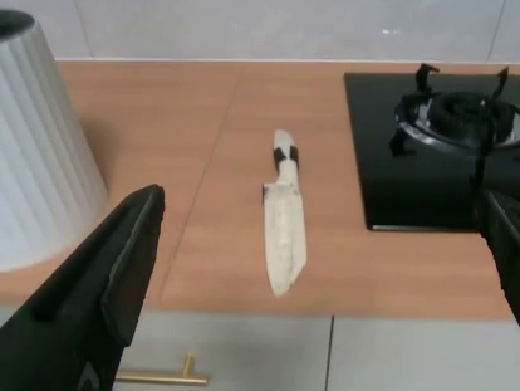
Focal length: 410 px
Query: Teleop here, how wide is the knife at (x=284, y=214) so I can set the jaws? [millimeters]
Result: 41 millimeters.
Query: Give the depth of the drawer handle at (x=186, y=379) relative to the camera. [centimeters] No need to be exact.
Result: 47 centimeters.
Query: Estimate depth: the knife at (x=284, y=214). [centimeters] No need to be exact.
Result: 44 centimeters.
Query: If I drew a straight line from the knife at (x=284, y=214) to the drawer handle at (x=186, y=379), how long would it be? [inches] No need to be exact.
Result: 9 inches.
